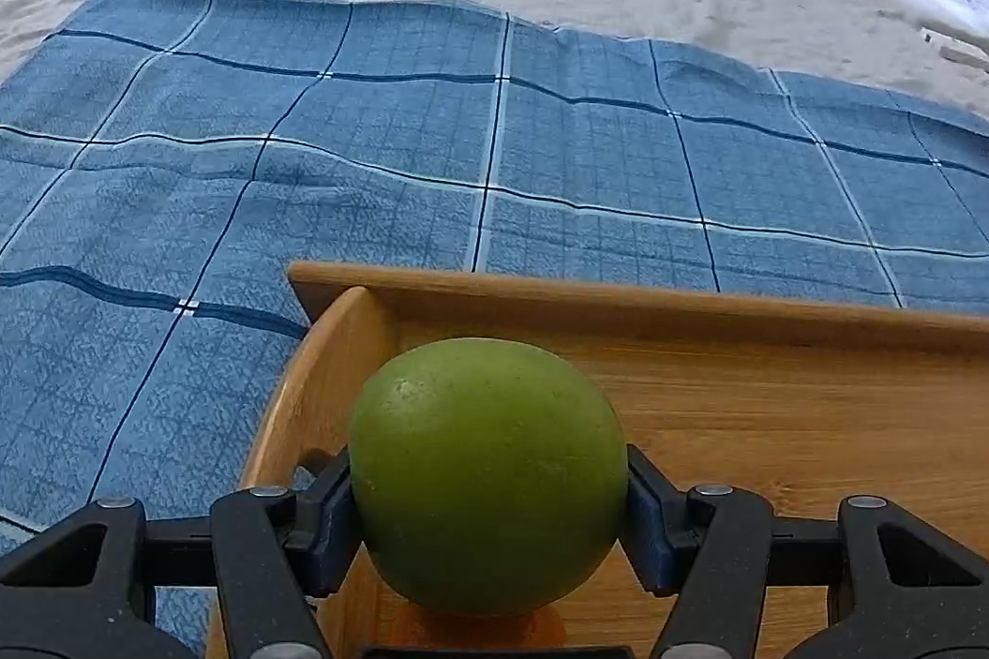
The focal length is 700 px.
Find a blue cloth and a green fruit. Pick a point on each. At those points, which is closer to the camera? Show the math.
Blue cloth: pixel (68, 313), depth: about 24.2 cm
Green fruit: pixel (486, 453), depth: about 11.4 cm
Comparison: 11.4 < 24.2
Closer to the camera: green fruit
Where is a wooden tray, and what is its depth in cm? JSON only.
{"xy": [965, 419], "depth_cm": 25.4}
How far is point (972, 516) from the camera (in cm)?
21.7
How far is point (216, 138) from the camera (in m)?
0.334
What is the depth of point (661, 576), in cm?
9.8
